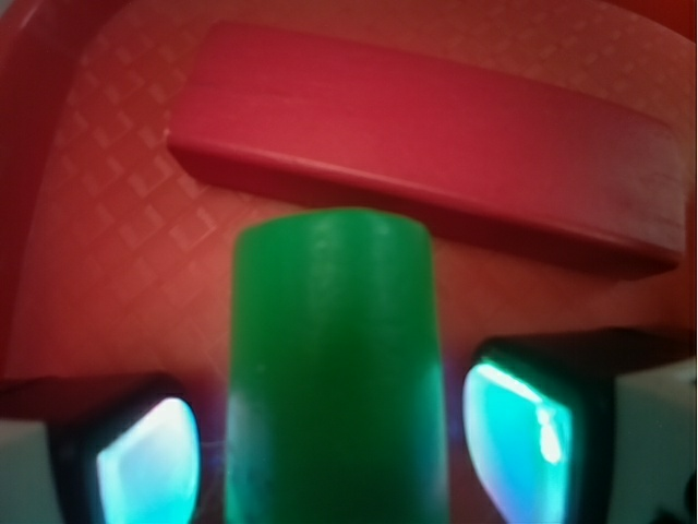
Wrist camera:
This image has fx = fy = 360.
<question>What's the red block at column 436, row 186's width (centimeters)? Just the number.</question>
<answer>2.9</answer>
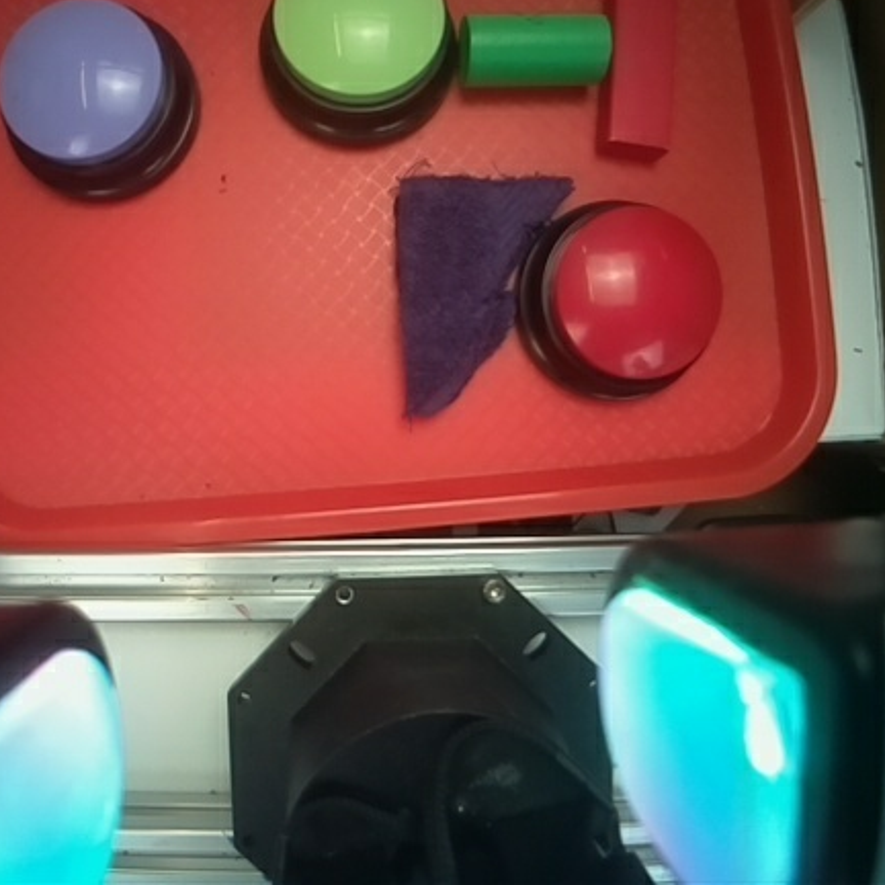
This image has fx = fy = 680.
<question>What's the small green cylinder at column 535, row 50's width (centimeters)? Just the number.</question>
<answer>3.1</answer>
